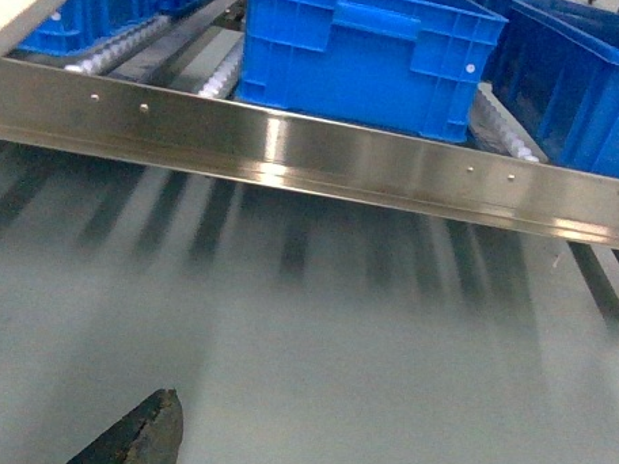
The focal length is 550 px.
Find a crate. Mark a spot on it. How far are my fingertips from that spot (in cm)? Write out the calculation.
Where the fingertips would meet: pixel (391, 409), depth ≈ 10.1 cm
Crate: pixel (356, 41), depth ≈ 67.4 cm
Forward = object depth − fingertip depth = 67.4 − 10.1 = 57.3 cm
Right of the fingertips ≈ 0.8 cm
Down from the fingertips ≈ -32.8 cm
Distance = √(forward² + right² + down²) = √(57.3² + 0.8² + (-32.8)²) = 66.0 cm
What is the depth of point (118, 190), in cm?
112.2
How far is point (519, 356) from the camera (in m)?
0.974
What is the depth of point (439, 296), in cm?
105.2
